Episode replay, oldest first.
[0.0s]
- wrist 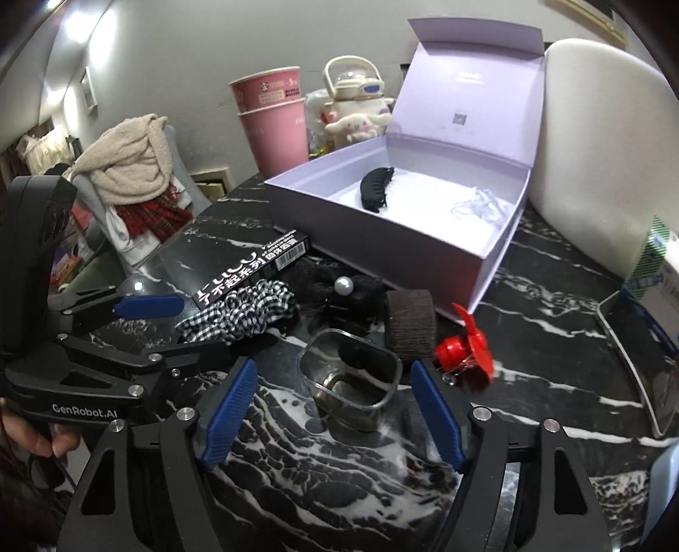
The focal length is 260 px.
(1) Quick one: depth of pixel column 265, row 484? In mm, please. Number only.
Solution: 110
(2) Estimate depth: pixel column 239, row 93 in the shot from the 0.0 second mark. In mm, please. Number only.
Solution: 219
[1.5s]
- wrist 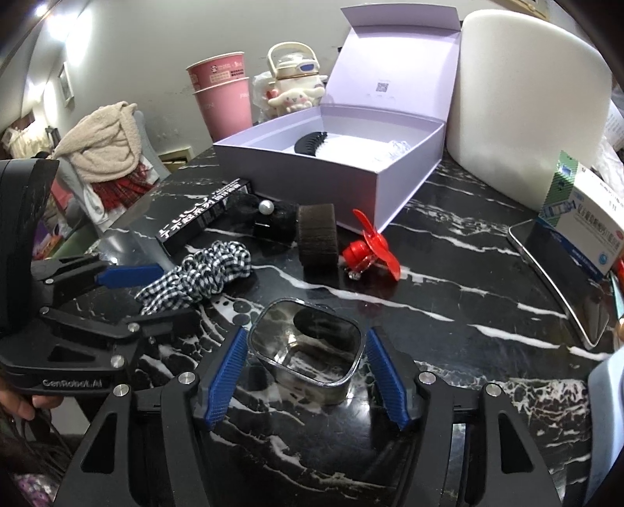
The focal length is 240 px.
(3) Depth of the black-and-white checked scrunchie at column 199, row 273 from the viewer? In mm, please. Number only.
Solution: 154
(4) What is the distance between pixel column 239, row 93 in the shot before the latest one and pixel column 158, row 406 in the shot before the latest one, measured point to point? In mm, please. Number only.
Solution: 316
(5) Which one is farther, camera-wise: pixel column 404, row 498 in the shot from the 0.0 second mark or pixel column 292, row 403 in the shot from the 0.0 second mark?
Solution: pixel column 292, row 403 in the shot from the 0.0 second mark
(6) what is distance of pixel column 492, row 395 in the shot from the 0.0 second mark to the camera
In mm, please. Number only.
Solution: 128
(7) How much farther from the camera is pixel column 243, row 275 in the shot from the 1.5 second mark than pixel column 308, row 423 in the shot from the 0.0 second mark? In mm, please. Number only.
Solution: 36
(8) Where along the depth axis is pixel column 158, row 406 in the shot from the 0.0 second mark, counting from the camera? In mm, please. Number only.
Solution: 147
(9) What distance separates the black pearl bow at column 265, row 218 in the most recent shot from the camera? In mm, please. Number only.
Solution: 181
